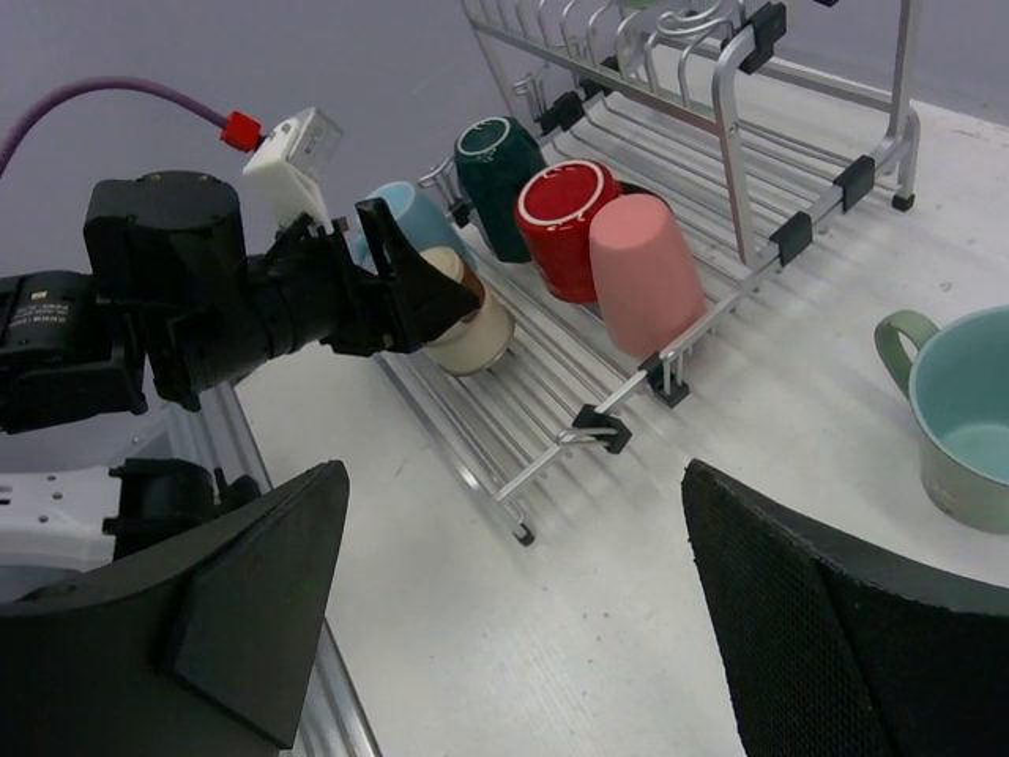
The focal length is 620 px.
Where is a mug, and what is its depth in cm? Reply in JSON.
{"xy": [954, 385], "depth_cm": 35.8}
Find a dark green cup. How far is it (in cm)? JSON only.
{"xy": [498, 156], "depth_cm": 49.8}
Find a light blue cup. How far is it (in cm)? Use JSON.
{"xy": [426, 224], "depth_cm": 52.3}
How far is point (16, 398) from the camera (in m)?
0.310
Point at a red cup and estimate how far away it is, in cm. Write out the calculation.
Position in the image: (562, 197)
Endpoints: (548, 288), (576, 161)
Size in the image = √((576 - 548)² + (288 - 161)²) = 130 px
Real size ≈ 10.2 cm
Distance = focal length × real size / size in the image = 620 × 10.2 / 130 = 48.6 cm
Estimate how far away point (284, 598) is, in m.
0.110
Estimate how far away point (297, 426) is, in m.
0.650
